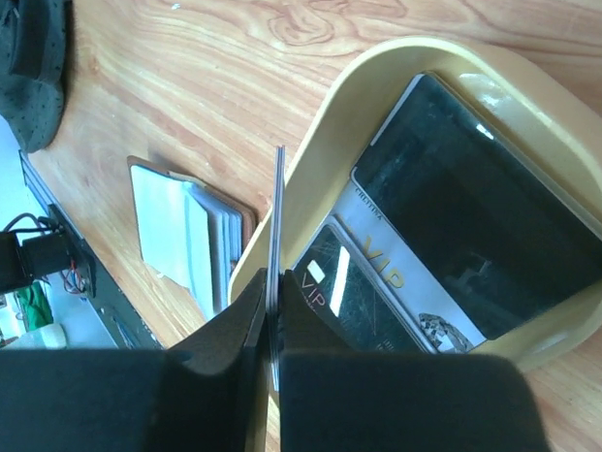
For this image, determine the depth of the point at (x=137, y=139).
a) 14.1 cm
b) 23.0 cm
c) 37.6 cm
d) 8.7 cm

c) 37.6 cm

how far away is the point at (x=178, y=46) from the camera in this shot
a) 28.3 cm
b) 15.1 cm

a) 28.3 cm

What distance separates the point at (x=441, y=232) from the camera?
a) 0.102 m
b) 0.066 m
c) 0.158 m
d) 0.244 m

c) 0.158 m

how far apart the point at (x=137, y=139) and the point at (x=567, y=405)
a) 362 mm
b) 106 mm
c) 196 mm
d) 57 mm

a) 362 mm

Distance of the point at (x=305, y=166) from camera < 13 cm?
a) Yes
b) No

b) No

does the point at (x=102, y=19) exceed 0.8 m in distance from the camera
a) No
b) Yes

a) No

